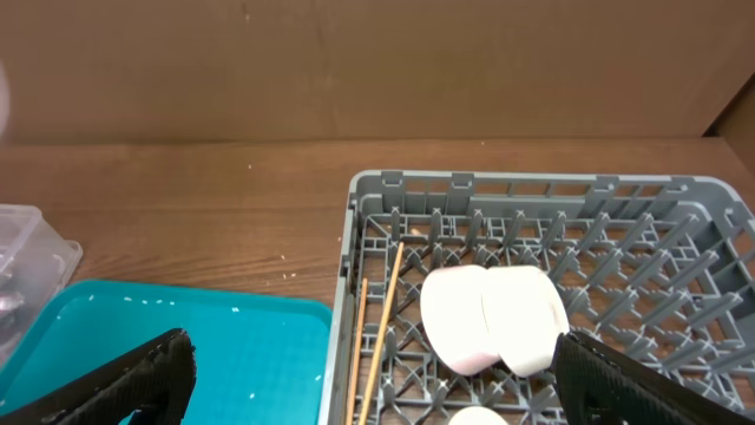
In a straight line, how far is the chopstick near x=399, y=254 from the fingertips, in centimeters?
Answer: Something like 39.4 centimeters.
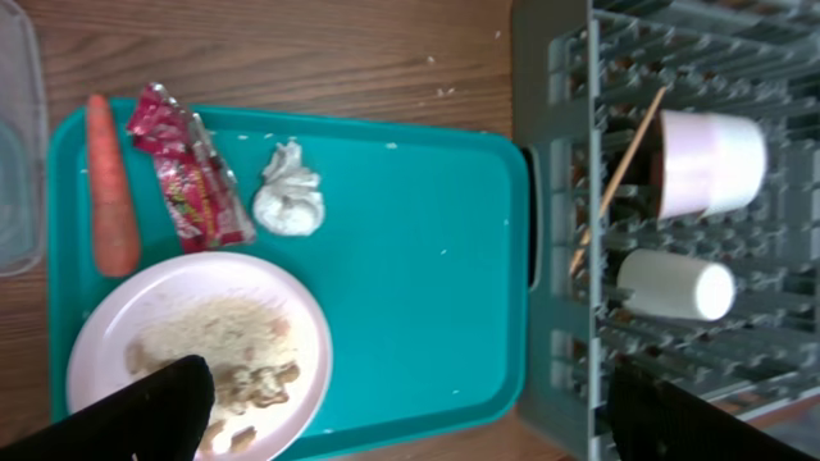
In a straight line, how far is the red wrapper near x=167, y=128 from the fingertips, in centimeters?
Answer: Something like 27.4 centimeters.
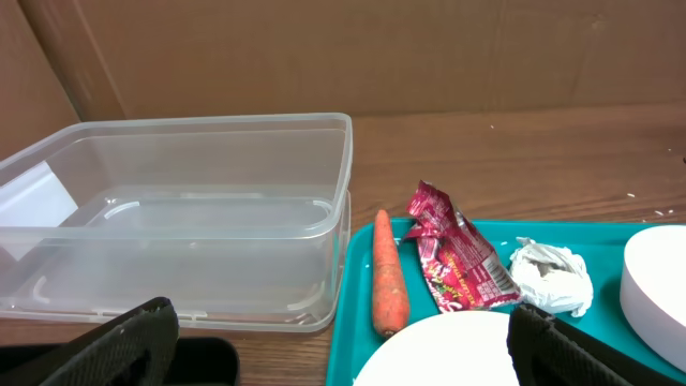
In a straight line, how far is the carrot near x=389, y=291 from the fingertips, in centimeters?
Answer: Something like 17.4 centimeters.
